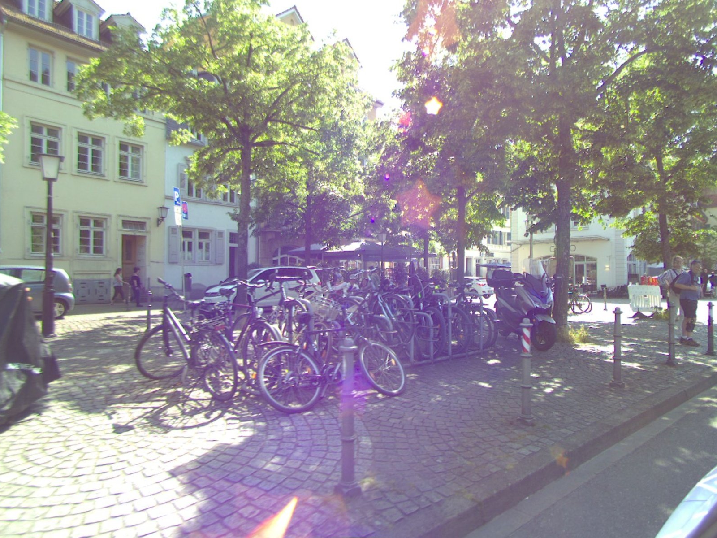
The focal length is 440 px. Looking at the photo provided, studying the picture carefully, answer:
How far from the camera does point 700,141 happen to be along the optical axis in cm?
1222

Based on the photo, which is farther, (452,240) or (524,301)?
(452,240)

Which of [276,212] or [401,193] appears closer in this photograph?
[401,193]

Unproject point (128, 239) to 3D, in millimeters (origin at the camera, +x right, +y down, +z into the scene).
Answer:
(-11117, -1401, 21420)

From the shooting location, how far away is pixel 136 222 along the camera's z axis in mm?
21456

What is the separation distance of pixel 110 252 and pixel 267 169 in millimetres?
12168

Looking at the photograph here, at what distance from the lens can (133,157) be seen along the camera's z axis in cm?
2114

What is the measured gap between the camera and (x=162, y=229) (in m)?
21.7

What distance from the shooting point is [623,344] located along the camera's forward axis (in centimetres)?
801

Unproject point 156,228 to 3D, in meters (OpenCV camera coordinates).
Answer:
(-9.82, -1.87, 21.48)

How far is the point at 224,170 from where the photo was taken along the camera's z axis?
11474mm

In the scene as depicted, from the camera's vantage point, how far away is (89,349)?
22.5 feet

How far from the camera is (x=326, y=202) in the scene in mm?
18102

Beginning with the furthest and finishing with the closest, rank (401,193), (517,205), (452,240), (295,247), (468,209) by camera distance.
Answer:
(295,247) > (468,209) > (452,240) > (401,193) > (517,205)

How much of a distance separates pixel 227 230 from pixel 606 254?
26.6 meters

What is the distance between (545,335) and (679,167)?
352 inches

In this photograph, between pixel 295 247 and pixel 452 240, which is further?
pixel 295 247

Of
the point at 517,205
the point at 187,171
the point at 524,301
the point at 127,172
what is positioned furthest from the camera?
the point at 127,172

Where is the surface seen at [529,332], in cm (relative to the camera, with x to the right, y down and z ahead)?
(292, 104, 764)

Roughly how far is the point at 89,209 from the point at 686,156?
22.1 metres

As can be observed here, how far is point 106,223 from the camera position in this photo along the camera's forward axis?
64.8 ft

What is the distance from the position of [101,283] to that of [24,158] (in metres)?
7.70

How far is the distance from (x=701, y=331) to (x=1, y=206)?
899 inches
